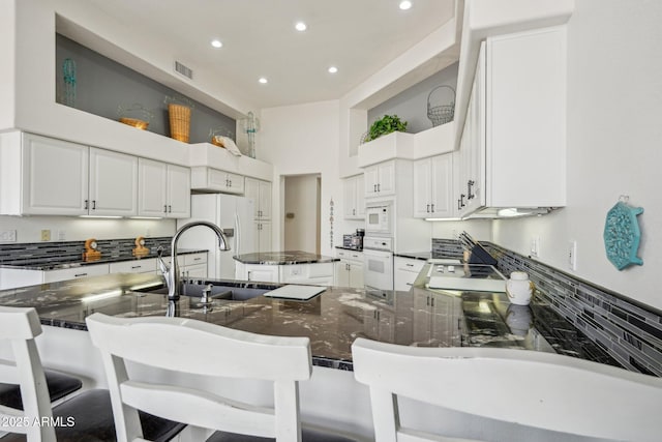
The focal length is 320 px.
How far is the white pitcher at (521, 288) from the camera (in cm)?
141.4
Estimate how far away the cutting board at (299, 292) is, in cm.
163.5
